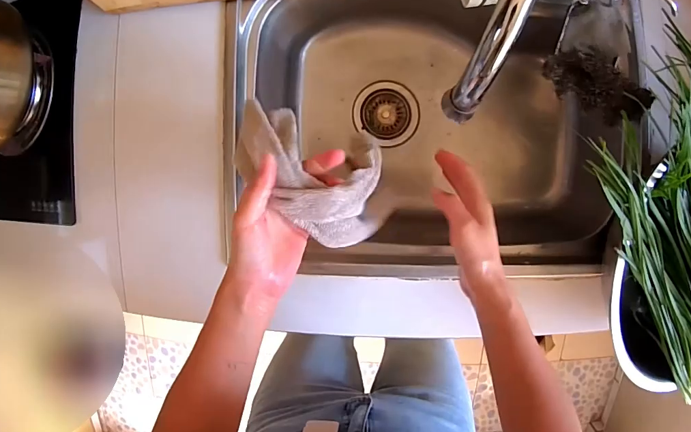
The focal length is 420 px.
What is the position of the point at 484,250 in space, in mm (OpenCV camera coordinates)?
(123, 31, 356)

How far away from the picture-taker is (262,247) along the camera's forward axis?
12.88 inches

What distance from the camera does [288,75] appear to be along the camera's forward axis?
63.9 centimetres

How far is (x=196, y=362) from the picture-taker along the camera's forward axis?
32.4 cm

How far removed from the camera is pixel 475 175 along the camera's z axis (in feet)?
1.305

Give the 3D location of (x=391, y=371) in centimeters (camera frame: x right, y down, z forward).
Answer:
(7.7, 25.2, 64.4)

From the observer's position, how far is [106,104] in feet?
1.682

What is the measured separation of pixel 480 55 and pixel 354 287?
5.551ft

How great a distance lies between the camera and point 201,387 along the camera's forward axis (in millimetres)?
310

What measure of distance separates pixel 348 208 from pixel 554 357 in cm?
129.1

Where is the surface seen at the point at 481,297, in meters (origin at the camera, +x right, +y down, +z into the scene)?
(0.123, 0.073, 0.360)

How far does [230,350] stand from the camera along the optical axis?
322mm

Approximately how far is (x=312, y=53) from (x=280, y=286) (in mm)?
431

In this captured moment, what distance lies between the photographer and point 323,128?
67.7 cm

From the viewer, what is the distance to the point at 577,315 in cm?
51.5
